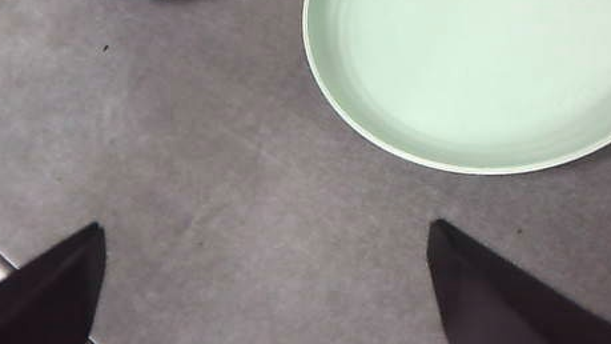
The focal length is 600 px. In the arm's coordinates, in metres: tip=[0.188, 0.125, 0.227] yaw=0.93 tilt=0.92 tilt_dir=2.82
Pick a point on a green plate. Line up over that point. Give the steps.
Green plate: at (493, 6)
Spot straight below the gripper: (424, 342)
Offset right in the image: about 0.060 m
Offset up in the image: about 0.175 m
Image right, in the arm's axes = (cos(yaw), sin(yaw)) = (cos(0.93), sin(0.93)) = (0.598, 0.802)
Image up, in the arm's axes = (-sin(yaw), cos(yaw)) = (-0.802, 0.598)
Move = offset right * image right + offset up * image up = 0.060 * (0.598, 0.802) + 0.175 * (-0.802, 0.598) = (-0.104, 0.153) m
Goal = tip + move = (0.188, 0.125) + (-0.104, 0.153) = (0.084, 0.278) m
Distance to move = sqrt((-0.104)^2 + 0.153^2) = 0.185 m
Lined up already (within 0.02 m)? 0.185 >= 0.02, so no
